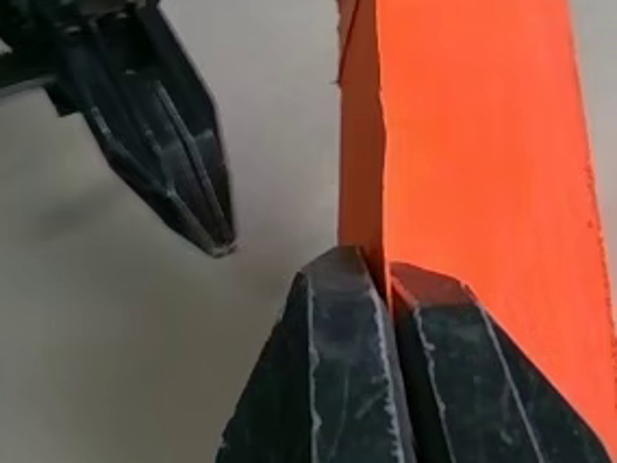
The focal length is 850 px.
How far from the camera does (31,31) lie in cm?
22.9

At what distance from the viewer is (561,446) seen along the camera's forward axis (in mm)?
66

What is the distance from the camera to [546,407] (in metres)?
0.069

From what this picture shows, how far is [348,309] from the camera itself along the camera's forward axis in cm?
7.8

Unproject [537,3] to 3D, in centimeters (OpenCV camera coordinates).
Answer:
(4.3, -4.3, 15.7)

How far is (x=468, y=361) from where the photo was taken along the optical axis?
2.82 inches

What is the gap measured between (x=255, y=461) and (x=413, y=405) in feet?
0.045

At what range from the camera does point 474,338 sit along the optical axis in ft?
0.243

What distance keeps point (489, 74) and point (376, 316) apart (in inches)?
3.26

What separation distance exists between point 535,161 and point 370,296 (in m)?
0.084

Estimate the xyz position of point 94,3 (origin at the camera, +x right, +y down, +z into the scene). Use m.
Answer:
(-0.056, -0.059, 0.218)

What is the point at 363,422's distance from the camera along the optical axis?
0.214ft

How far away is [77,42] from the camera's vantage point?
22.3cm

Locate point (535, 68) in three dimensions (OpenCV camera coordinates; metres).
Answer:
(0.042, -0.030, 0.155)

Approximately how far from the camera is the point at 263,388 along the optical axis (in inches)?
2.85
